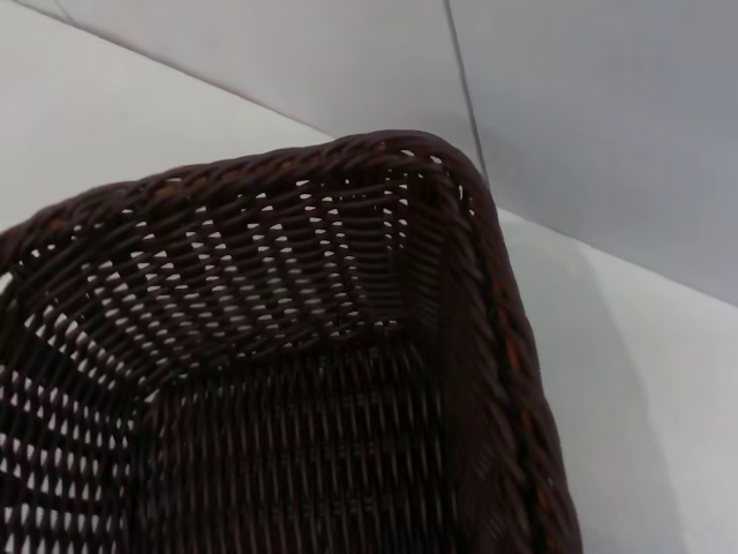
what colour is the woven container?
dark brown
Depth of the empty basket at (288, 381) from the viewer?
320 millimetres
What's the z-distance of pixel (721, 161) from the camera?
215 millimetres
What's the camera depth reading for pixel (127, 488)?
305 millimetres
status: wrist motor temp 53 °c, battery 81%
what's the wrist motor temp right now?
the wrist motor is at 53 °c.
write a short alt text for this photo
a close view down into a woven basket on a white surface next to a pale wall.
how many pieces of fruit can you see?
there are no pieces of fruit in view.
